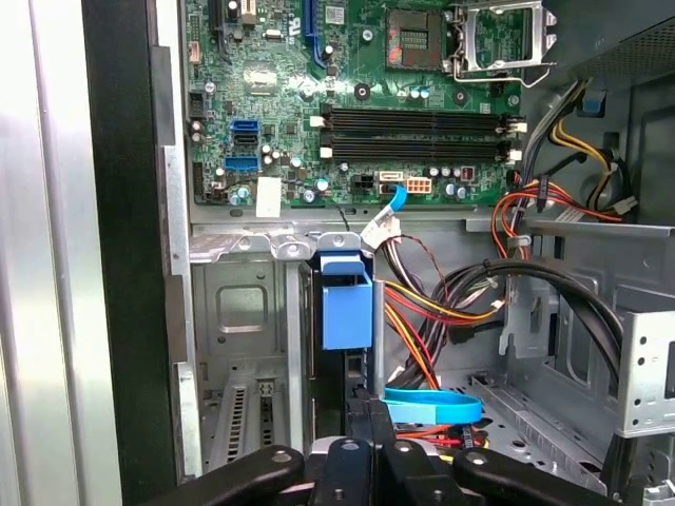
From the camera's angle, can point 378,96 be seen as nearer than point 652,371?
No

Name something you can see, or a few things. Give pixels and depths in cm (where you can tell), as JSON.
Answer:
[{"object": "disk", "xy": [347, 304], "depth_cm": 16.8}, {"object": "motherboard", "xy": [359, 117], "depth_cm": 29.3}, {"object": "flat blue data cable", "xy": [432, 405]}]

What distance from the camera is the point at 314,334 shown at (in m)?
0.171

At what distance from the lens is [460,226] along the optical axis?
33.3cm

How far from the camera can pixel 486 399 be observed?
0.321 metres

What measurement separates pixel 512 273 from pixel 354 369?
0.522 ft

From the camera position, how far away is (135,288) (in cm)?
13.8

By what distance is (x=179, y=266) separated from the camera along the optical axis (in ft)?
0.478

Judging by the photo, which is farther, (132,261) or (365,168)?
(365,168)

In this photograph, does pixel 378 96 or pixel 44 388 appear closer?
pixel 44 388

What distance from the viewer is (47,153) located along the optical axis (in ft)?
0.420

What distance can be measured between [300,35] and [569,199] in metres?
0.220

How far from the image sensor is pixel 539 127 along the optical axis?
0.321 meters

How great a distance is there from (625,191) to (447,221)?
156 millimetres

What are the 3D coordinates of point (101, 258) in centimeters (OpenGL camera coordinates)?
(-7.7, 0.0, -13.5)

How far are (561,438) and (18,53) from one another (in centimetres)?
33.3

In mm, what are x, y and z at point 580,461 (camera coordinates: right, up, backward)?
(142, -118, -241)

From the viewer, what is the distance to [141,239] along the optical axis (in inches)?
5.38
